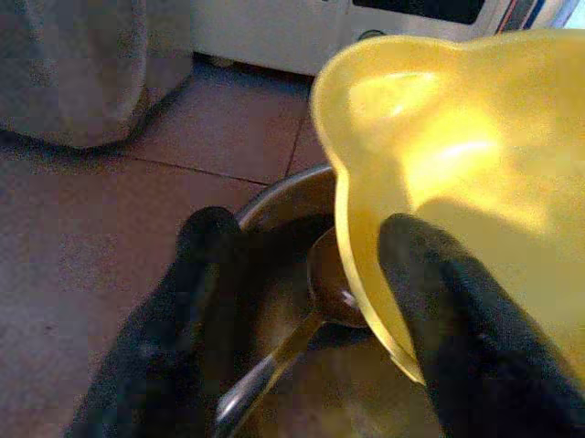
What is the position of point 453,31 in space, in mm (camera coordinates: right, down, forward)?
(92, -106, 208)

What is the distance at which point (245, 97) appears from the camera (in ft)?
0.781

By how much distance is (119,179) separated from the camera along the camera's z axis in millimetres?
173

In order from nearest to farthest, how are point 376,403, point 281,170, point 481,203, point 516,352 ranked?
point 516,352
point 376,403
point 481,203
point 281,170

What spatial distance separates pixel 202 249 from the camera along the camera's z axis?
8.2 centimetres

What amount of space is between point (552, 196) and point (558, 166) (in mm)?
11

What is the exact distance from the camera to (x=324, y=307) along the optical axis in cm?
12.0

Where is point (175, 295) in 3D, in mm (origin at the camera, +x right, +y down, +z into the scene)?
(-22, 14, 67)

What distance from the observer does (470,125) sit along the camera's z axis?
140 mm

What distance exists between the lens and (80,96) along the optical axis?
15.2cm

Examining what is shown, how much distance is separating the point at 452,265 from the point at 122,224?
133mm

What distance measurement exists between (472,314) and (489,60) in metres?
0.099

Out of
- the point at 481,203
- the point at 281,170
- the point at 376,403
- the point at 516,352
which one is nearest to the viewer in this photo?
the point at 516,352

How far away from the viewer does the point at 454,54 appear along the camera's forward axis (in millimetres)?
122

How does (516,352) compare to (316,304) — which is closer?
(516,352)

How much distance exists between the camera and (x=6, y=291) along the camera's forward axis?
0.128 meters

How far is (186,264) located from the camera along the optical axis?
0.076 metres

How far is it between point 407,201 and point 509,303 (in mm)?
84

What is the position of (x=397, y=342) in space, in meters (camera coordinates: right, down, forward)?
(0.026, 0.032, 0.093)

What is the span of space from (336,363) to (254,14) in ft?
0.632

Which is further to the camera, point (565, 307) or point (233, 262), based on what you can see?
point (565, 307)

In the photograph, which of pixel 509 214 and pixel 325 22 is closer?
pixel 509 214
